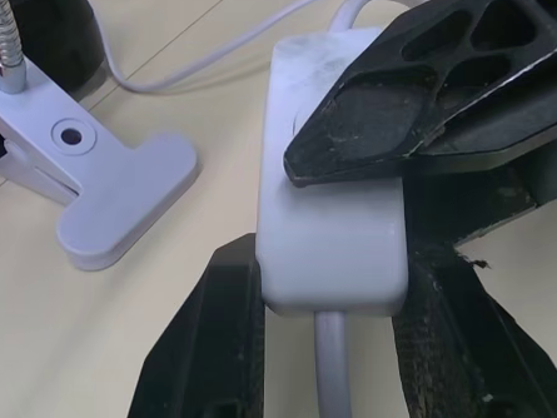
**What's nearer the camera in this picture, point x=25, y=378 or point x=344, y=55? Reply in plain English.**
Point x=344, y=55, I think.

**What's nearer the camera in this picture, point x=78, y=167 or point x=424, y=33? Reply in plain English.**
Point x=424, y=33, I think.

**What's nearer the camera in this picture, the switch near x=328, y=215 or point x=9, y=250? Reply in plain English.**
The switch near x=328, y=215, I think.

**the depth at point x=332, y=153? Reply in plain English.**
It's 8.0 centimeters away.

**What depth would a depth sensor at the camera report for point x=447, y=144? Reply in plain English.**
It's roughly 6.7 centimeters from the lens.

